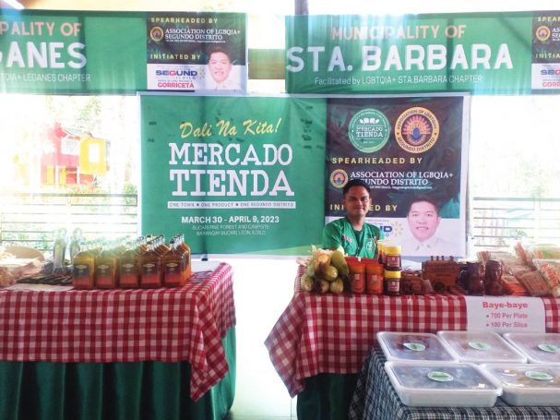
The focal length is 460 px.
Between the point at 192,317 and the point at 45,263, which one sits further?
the point at 45,263

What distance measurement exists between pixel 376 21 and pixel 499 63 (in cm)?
119

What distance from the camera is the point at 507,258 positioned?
270 centimetres

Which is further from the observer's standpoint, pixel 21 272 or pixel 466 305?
pixel 21 272

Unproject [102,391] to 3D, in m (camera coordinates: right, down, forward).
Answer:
(-0.92, 0.95, 2.42)

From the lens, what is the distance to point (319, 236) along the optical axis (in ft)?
14.6

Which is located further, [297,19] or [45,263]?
[297,19]

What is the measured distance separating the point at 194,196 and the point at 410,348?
2.91 m

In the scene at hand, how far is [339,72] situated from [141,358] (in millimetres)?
3097

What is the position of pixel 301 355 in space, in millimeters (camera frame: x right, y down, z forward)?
(104, 714, 2265)

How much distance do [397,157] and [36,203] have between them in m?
4.02

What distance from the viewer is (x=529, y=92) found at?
423 cm

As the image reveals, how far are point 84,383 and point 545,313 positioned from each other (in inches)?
93.0

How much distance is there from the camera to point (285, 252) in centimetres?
448

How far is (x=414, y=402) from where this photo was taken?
5.37 feet

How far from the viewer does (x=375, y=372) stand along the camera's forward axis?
2.05 metres

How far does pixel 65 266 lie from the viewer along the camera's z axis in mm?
2830

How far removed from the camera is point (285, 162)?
14.7 feet

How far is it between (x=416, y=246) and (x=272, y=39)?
2451mm

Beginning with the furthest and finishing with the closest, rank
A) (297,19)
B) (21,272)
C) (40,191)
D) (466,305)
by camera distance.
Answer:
(40,191), (297,19), (21,272), (466,305)

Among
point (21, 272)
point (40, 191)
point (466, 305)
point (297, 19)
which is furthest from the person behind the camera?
point (40, 191)

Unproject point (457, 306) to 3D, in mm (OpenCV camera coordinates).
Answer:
(881, 482, 2293)

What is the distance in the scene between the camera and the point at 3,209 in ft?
19.6
